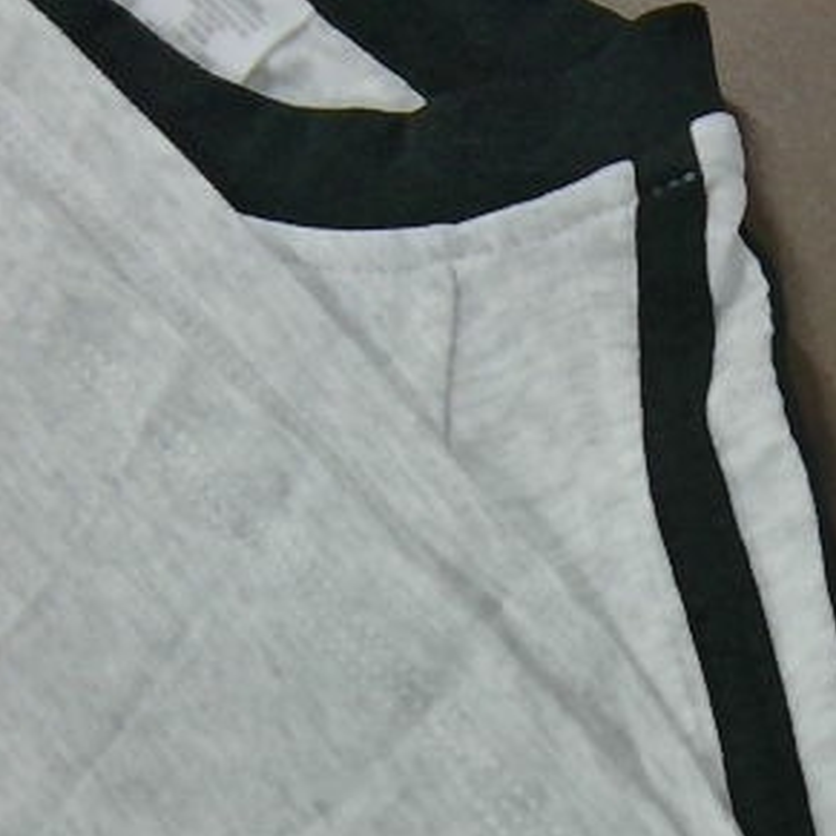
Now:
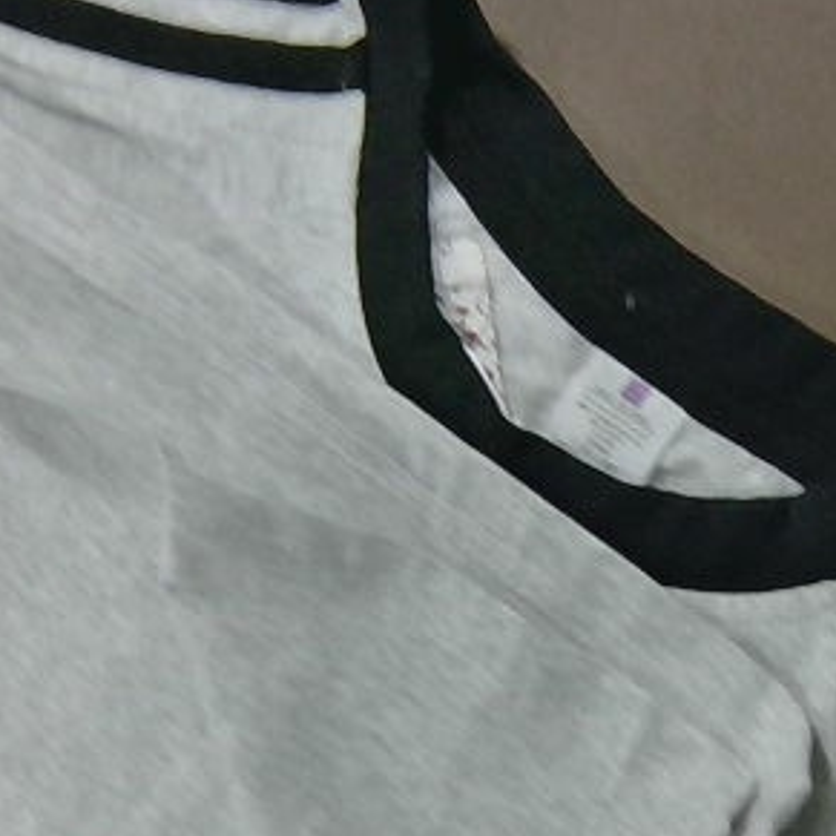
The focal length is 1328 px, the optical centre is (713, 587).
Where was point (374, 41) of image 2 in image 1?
out of view
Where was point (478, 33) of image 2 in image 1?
out of view
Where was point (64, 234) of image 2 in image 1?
out of view
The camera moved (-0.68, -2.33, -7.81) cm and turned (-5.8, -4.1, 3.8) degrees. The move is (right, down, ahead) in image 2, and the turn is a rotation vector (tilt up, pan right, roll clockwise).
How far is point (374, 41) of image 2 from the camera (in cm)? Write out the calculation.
In image 1: out of view, so can't triangulate
Estimated depth ≈ 30.3 cm
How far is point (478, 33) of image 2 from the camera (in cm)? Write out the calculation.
In image 1: out of view, so can't triangulate
Estimated depth ≈ 29.8 cm
